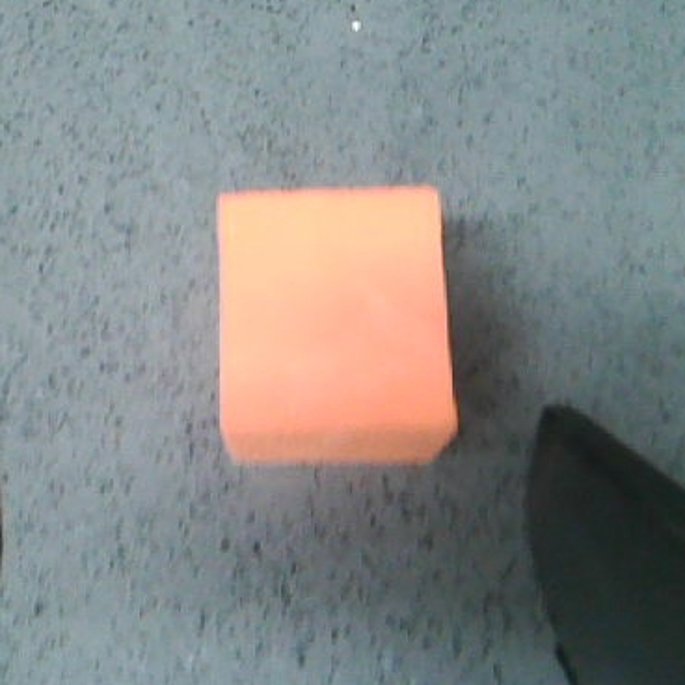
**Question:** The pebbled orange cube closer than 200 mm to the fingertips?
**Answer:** Yes

